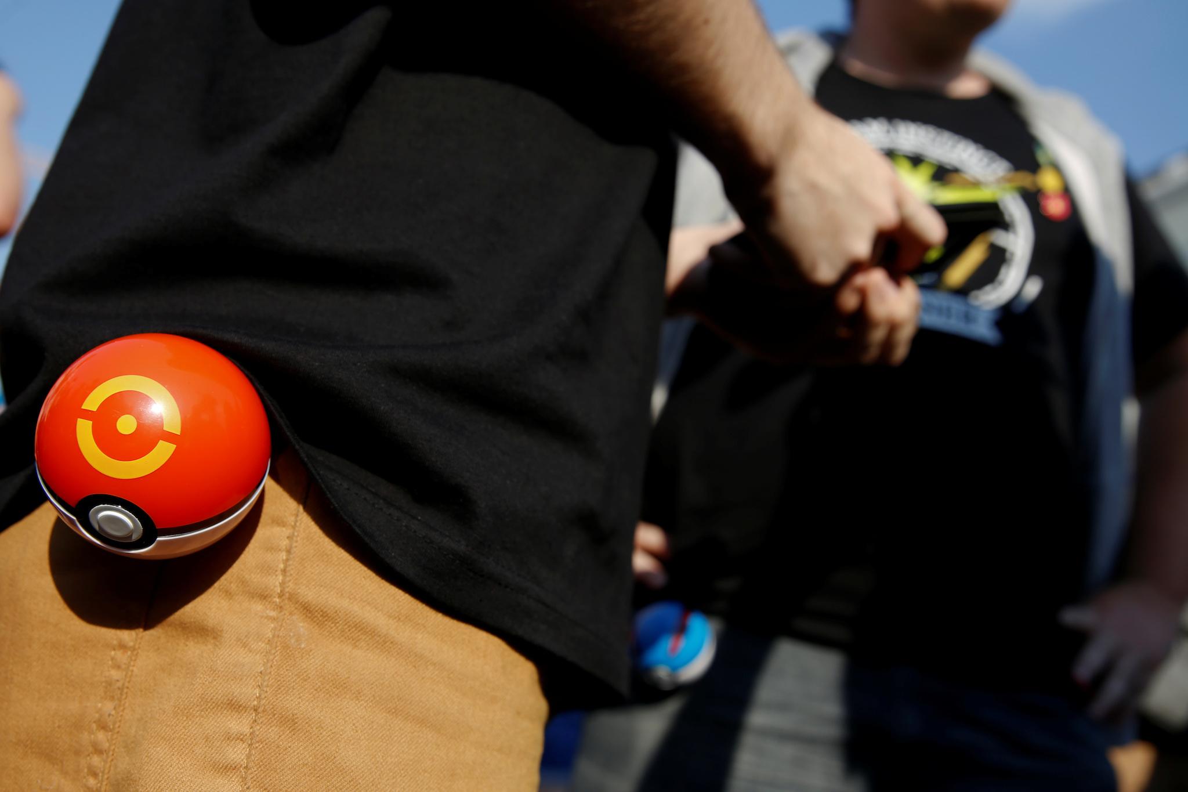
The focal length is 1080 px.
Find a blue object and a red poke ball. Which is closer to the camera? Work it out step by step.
Blue object: at (673, 645), depth ≈ 78.3 cm
Red poke ball: at (154, 445), depth ≈ 38.0 cm
Comparison: 38.0 < 78.3
Closer to the camera: red poke ball
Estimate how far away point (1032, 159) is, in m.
0.898
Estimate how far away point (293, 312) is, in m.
0.427
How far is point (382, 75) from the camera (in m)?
0.460
